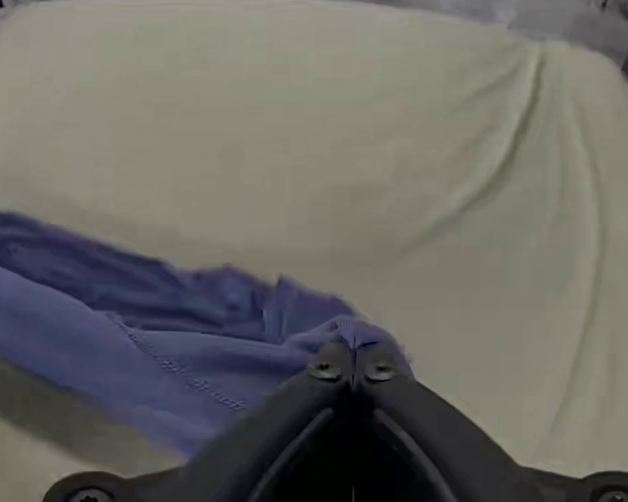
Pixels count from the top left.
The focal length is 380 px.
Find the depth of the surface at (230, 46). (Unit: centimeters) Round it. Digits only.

60

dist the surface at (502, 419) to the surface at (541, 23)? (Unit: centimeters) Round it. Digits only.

292

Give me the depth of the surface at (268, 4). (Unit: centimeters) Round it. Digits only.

72

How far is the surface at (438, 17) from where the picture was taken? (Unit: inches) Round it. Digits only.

28

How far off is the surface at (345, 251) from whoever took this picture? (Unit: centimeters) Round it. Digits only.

37

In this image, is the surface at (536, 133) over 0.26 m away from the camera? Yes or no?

Yes

